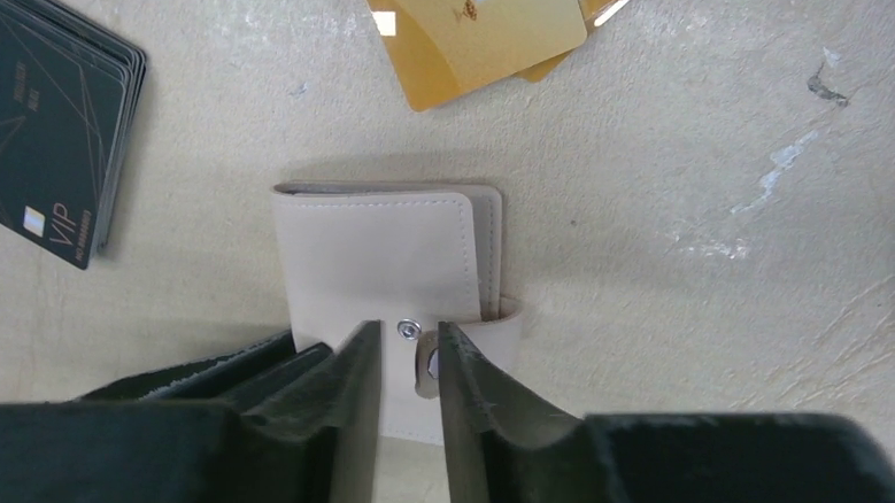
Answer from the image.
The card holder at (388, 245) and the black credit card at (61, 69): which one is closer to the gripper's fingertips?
card holder
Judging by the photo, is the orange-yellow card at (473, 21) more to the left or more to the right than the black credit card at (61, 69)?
right
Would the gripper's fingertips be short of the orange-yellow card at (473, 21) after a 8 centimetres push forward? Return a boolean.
False
